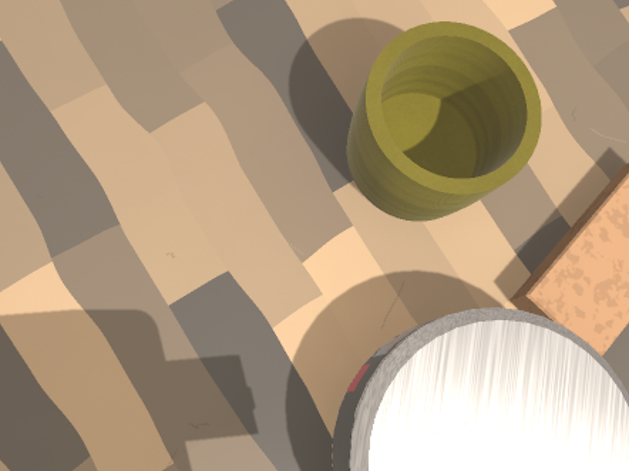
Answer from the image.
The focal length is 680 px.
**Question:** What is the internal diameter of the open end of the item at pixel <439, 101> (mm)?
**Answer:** 43 millimeters

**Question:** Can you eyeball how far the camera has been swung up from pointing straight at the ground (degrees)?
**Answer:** 16 deg

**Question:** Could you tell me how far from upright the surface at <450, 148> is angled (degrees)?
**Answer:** 90 deg

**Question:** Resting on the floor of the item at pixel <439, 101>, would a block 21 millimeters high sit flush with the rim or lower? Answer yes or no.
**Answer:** yes

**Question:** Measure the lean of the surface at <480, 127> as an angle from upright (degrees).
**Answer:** 6 deg

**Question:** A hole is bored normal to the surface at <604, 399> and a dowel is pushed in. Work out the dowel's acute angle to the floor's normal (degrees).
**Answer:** 0 deg

